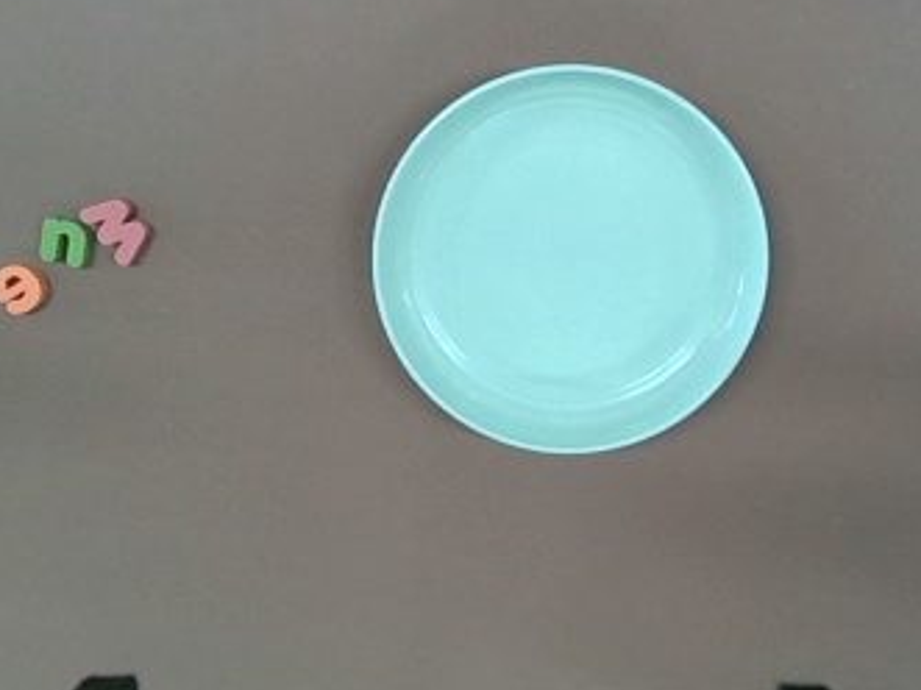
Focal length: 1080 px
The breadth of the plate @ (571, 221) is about 19.6 centimetres.
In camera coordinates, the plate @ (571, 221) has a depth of 55.4 centimetres.
